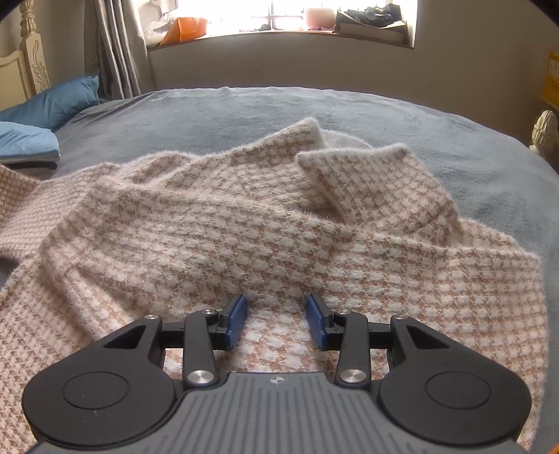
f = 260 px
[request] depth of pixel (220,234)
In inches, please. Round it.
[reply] 6
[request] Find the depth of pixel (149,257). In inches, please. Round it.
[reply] 6
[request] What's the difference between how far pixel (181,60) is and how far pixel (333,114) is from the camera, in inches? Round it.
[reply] 32
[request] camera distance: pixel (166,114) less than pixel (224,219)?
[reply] No.
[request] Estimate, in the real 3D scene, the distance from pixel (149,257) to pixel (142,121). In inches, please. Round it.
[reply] 17
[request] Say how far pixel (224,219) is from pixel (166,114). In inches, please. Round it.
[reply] 17
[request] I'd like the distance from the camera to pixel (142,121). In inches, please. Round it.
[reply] 18
